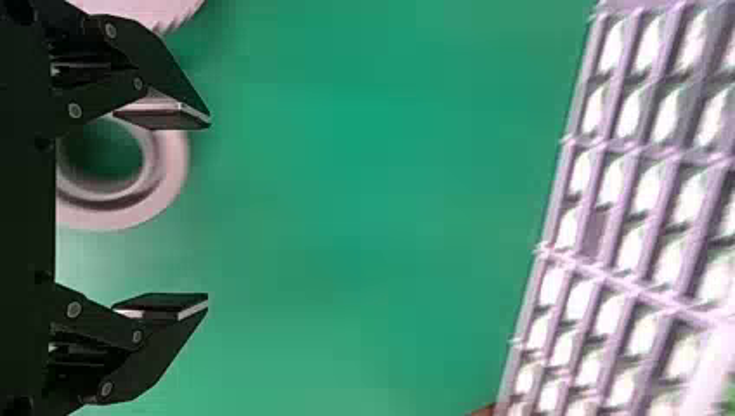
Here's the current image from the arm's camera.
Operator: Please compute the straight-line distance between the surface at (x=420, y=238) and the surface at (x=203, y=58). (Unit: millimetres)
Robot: I'd say 293 millimetres.
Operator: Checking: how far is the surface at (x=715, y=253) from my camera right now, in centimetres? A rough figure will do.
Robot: Roughly 39 centimetres from the viewpoint.
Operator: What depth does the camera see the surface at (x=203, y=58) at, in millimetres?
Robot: Its depth is about 291 millimetres.
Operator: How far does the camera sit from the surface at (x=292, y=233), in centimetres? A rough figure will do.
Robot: 37 centimetres.
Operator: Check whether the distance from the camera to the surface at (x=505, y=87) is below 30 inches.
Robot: Yes.
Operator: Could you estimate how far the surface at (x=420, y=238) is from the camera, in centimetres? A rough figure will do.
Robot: 45 centimetres, roughly.
